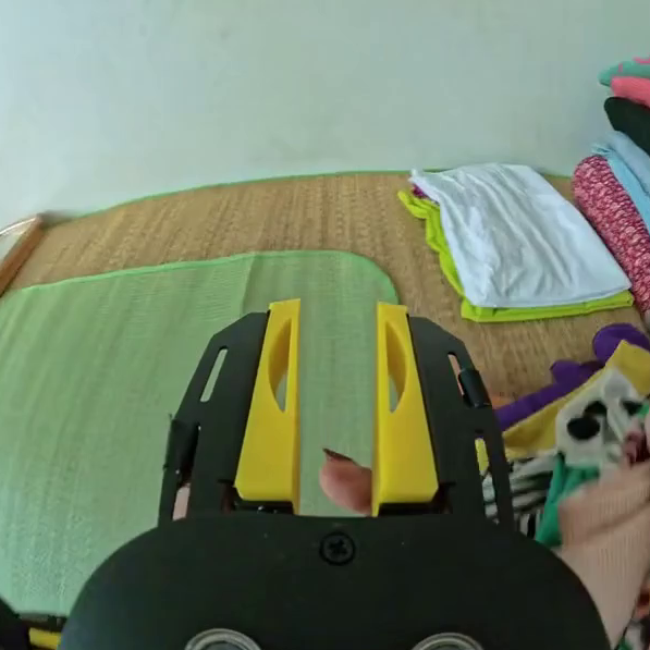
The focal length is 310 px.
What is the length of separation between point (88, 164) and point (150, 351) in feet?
1.94

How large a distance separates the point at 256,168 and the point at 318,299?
0.40 metres

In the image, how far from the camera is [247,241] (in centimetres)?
51.1

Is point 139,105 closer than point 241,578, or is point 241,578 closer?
point 241,578

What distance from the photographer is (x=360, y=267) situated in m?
0.45

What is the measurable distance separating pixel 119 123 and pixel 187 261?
40.8cm

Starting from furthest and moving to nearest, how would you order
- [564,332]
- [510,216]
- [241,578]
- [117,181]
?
[117,181] → [510,216] → [564,332] → [241,578]

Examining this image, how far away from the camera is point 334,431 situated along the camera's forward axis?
1.032ft

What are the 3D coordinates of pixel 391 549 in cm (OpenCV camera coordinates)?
(1.1, 4.0, 4.5)

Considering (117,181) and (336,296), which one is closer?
(336,296)

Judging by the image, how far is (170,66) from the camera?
423mm

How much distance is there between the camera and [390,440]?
0.07m

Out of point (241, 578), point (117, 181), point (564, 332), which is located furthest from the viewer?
point (117, 181)

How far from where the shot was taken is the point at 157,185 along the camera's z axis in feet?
2.12

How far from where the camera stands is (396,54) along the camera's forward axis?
0.41 m

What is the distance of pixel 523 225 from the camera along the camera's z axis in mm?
411

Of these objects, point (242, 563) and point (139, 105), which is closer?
point (242, 563)

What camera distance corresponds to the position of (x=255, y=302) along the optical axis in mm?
426

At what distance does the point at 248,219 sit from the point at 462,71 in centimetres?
50.5

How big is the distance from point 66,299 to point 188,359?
1.201 ft

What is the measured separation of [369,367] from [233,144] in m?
0.55

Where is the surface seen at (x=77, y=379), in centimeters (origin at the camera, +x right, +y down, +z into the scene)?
(-38.4, 8.7, 38.2)

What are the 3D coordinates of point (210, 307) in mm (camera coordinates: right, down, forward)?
(-168, -25, 430)
